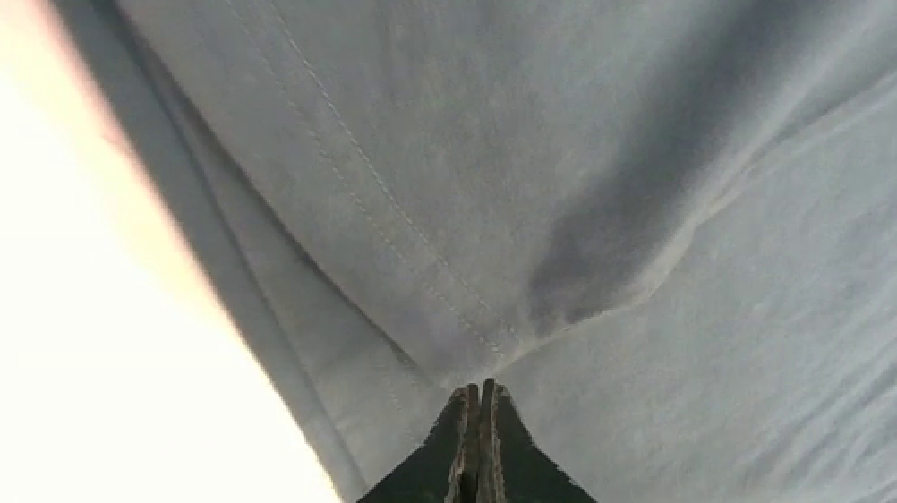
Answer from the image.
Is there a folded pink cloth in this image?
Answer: Nope.
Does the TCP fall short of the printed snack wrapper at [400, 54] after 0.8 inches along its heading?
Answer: Can't see any printed snack wrapper.
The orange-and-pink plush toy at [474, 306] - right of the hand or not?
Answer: Not visible.
